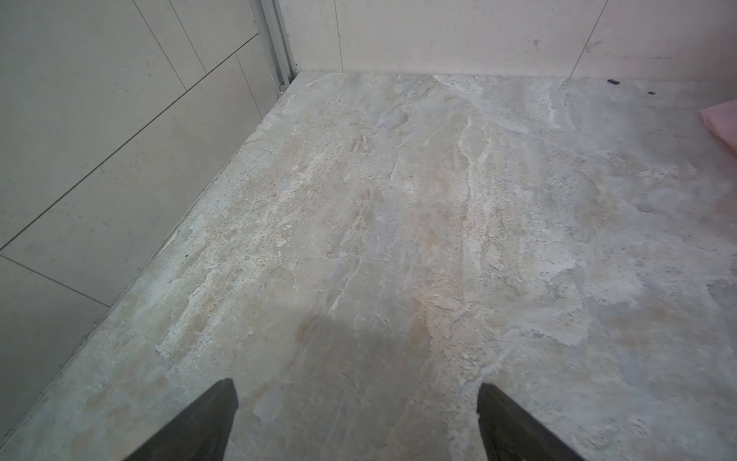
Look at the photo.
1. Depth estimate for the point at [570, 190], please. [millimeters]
206 mm
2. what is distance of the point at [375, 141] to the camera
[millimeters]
266 mm
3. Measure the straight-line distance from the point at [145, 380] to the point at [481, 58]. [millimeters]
450 mm
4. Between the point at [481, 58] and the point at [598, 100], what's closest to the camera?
the point at [598, 100]
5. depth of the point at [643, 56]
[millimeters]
286 mm
